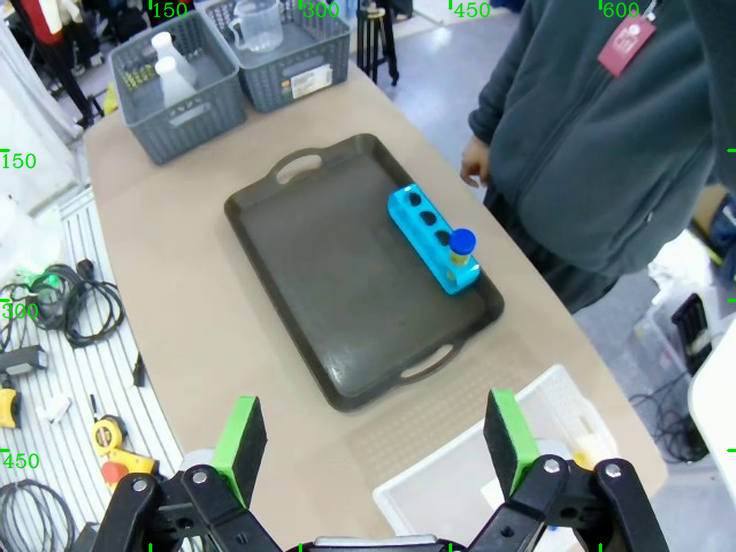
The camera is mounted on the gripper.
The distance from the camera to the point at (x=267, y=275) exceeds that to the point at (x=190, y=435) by eight centimetres.
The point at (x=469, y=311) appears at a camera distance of sixty centimetres.
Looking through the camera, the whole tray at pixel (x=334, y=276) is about sixty-two centimetres away.
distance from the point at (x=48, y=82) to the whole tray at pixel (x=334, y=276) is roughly three hundred four centimetres
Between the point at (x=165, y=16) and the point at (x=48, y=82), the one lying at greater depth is the point at (x=48, y=82).
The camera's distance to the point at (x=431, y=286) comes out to sixty-one centimetres.
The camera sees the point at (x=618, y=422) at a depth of fifty-three centimetres.
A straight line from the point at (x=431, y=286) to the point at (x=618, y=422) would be thirty-six centimetres long.
